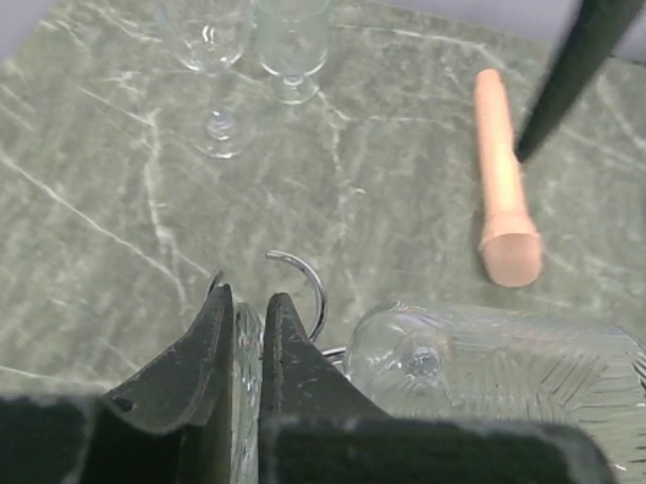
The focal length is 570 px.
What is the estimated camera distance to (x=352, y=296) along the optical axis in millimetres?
484

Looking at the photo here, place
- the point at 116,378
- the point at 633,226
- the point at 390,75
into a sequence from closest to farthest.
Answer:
the point at 116,378, the point at 633,226, the point at 390,75

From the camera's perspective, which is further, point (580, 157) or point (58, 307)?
point (580, 157)

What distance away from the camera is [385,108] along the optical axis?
584mm

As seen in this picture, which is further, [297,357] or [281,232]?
[281,232]

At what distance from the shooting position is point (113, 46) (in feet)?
2.021

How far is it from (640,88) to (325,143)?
0.340 m

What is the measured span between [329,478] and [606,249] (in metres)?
0.544

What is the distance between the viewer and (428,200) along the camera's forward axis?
533 mm

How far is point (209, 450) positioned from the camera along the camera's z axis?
0.063m

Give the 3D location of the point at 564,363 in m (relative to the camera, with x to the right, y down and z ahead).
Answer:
(0.062, 0.031, 0.150)

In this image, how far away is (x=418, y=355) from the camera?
145 mm

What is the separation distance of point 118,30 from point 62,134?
15.5 centimetres

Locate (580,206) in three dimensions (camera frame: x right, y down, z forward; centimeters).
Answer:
(23.6, -3.3, 53.6)

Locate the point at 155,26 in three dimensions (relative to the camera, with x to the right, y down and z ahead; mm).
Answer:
(-194, -249, 634)

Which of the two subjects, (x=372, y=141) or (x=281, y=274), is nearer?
(x=281, y=274)

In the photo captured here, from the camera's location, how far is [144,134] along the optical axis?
55.9 cm

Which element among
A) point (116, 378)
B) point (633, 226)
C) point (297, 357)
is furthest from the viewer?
point (633, 226)

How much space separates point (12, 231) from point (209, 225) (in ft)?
0.604

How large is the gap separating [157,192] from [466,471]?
524 mm

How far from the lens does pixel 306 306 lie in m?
0.478

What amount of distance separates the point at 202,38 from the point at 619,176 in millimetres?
407

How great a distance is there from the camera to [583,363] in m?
0.151
